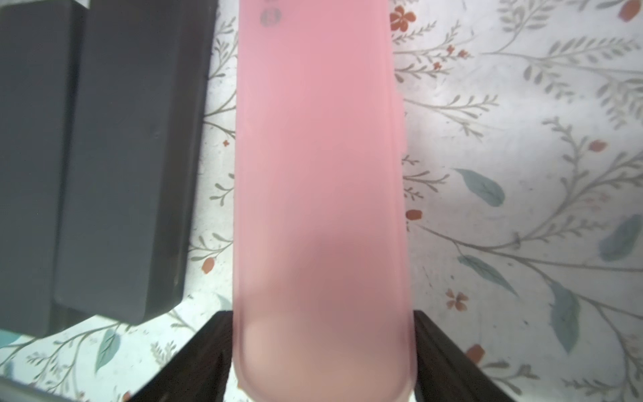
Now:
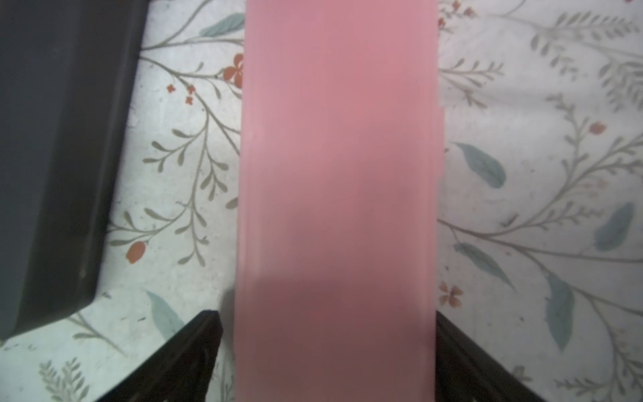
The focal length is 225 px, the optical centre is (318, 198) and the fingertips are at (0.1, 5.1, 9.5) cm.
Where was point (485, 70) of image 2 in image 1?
[480, 103]
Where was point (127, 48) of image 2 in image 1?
[196, 118]
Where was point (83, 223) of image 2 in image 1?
[175, 246]
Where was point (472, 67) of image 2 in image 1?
[467, 102]
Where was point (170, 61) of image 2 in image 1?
[224, 122]
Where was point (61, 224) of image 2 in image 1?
[164, 248]
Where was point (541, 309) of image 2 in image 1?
[545, 314]
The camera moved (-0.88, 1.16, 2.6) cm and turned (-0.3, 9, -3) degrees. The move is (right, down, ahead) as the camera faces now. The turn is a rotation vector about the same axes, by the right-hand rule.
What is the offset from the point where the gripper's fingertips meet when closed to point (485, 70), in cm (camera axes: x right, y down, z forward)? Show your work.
Same point in image 1: (480, 103)
Lens distortion: small
With the camera's turn undone = (480, 103) rotated by (0.3, -9, 3) degrees = (436, 117)
Disparity in x = 436 − 485 = -49 px
Pixels from centre = 436 − 318 = 118 px
Depth = (focal length × move right − pixels from centre × move ahead) / disparity = (225 × (-0.88) − 118 × 2.6) / (-49) = (-198 − 306.8) / (-49) = -504.8 / (-49) = 10.3 cm
Right of the camera ≈ 7.7 cm
Down from the camera ≈ -5.5 cm
From the fingertips = (right, down, depth) − fingertips = (7.7, -5.5, 10.3) − (0.1, 5.1, 9.5) = (7.6, -10.6, 0.8) cm
Between the fingers? no
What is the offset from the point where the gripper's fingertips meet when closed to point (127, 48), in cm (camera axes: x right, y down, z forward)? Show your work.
Same point in image 1: (196, 118)
Lens distortion: small
With the camera's turn undone = (196, 118) rotated by (0.3, -9, 3) degrees = (150, 100)
Disparity in y = 100 − 48 = 52 px
Pixels from centre = 100 − 198 = -98 px
Depth = (focal length × move down − pixels from centre × move ahead) / disparity = (225 × 1.16 − (-98) × 2.6) / 52 = (261 − (-254.8)) / 52 = 515.8 / 52 = 9.9 cm
Right of the camera ≈ -8.5 cm
Down from the camera ≈ -6.2 cm
From the fingertips = (right, down, depth) − fingertips = (-8.5, -6.2, 9.9) − (0.1, 5.1, 9.5) = (-8.6, -11.3, 0.4) cm
Between the fingers? no
